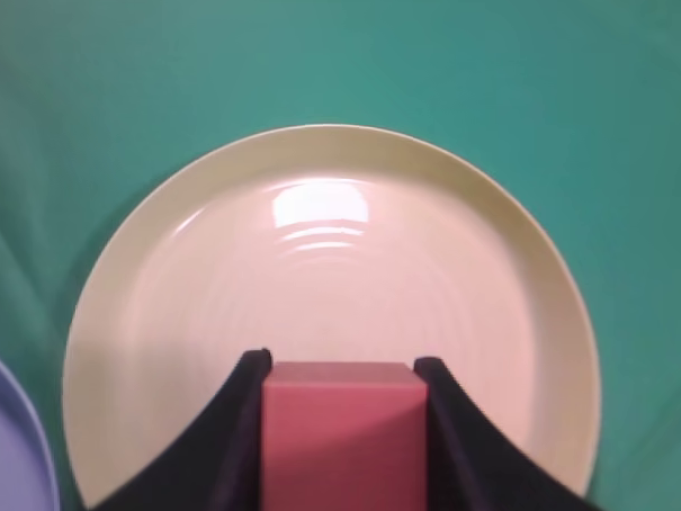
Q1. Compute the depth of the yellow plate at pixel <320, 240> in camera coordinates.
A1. Approx. 26.6 cm.

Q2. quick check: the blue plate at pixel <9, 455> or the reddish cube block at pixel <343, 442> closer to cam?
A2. The reddish cube block.

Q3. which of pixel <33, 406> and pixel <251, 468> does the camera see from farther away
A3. Pixel <33, 406>.

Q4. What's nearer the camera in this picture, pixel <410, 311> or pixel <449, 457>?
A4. Pixel <449, 457>.

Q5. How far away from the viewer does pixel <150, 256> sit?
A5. Approx. 25.3 cm.

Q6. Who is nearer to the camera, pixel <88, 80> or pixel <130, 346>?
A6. Pixel <130, 346>.

